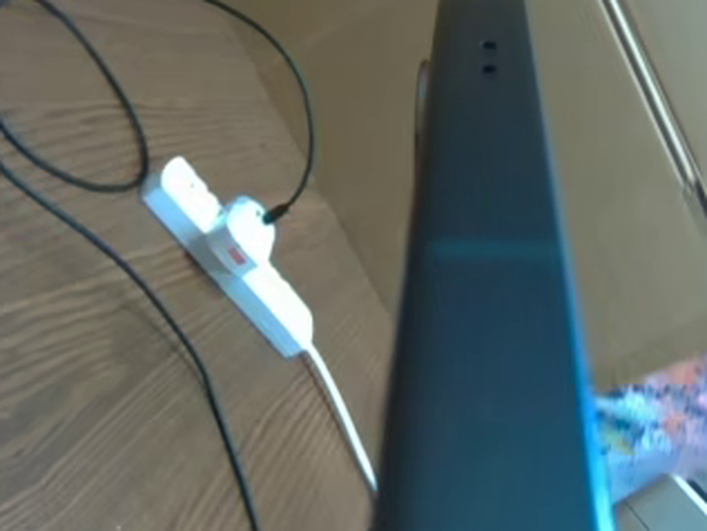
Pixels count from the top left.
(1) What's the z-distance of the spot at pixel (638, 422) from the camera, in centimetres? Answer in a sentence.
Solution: From the lens, the spot at pixel (638, 422) is about 95.9 centimetres away.
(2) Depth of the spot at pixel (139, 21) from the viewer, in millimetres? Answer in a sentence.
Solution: The spot at pixel (139, 21) is at a depth of 747 millimetres.
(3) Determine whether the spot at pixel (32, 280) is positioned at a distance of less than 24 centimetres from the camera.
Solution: no
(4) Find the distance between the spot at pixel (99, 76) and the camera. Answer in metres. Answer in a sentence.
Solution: From the viewpoint of this photo, the spot at pixel (99, 76) is 0.632 metres away.
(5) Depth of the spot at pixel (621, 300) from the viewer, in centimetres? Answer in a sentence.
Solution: Looking through the camera, the spot at pixel (621, 300) is about 92.1 centimetres away.
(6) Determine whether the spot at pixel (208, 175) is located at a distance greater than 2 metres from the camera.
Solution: no
